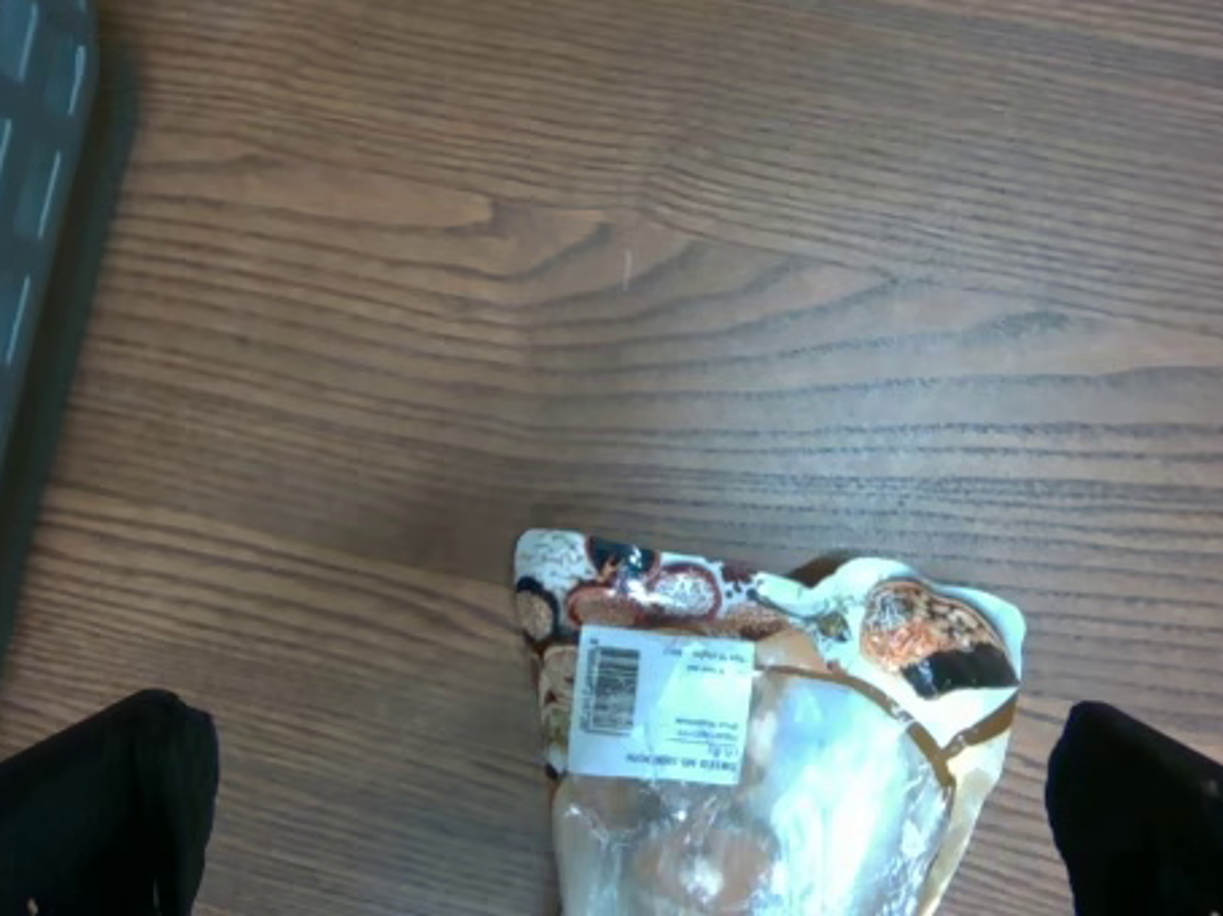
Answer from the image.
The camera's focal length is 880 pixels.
how far between the packet at 774,712 and the white label at 661,685
Measure in inches.
1.4 inches.
What width must the gripper clear to close on the white label, in inches?
1.9 inches.
Range to the packet, in inches?
9.8 inches.
Checking: how far is the white label from my camera right now, in inches?
9.5 inches.
